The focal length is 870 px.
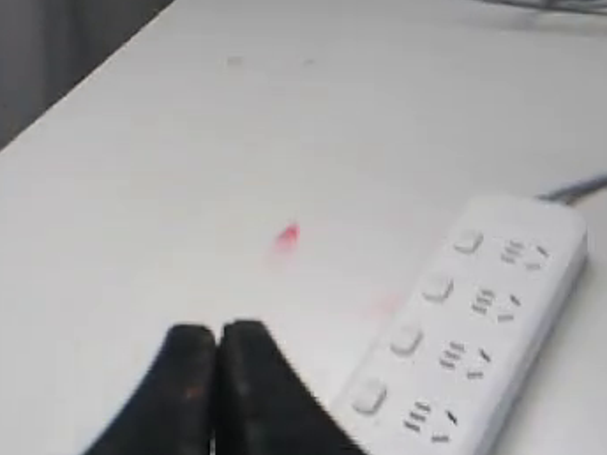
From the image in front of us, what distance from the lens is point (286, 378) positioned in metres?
0.099

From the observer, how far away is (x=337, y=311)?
0.530 meters

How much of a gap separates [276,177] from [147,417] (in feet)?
1.805

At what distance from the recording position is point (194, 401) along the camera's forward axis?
0.093 m

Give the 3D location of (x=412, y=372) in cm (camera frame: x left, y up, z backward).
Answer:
(-5.4, -7.3, -45.0)

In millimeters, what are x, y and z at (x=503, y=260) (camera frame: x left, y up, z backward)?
(-110, -18, -500)

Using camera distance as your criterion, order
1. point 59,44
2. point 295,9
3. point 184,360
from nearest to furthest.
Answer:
point 184,360 → point 295,9 → point 59,44

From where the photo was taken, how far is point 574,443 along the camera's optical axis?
44.5 cm

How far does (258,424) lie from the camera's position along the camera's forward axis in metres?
0.090

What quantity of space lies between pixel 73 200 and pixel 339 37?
0.921ft

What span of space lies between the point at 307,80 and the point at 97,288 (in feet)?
0.865

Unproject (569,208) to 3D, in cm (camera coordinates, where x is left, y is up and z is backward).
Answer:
(-15.2, 1.1, -52.3)

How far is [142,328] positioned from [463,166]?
0.806 ft

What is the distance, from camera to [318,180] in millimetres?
625

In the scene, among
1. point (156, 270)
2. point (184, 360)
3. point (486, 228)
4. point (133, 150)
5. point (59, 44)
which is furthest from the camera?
point (59, 44)

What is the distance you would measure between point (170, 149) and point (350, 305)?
23.1 cm

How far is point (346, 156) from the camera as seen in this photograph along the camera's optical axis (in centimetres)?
64.2

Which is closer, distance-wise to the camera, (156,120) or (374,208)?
(374,208)

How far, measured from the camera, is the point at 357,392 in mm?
446

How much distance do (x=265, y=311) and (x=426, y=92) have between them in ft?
0.804

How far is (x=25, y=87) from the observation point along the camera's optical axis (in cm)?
107.0

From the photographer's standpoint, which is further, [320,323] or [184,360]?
[320,323]

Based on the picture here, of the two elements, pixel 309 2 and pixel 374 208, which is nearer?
pixel 374 208
